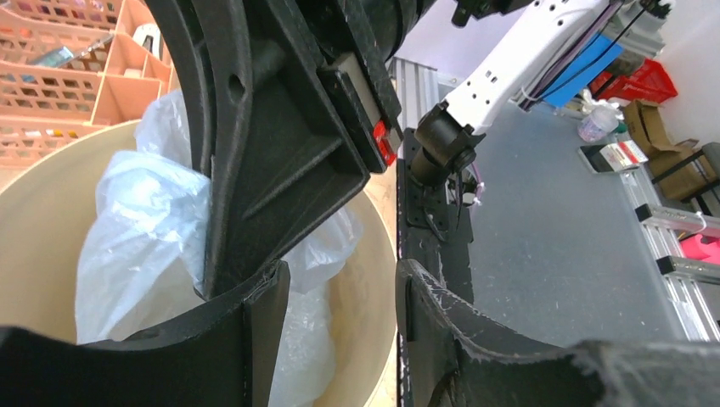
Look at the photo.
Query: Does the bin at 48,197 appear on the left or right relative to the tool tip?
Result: left
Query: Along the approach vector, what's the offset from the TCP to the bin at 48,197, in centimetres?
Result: 6.9 cm
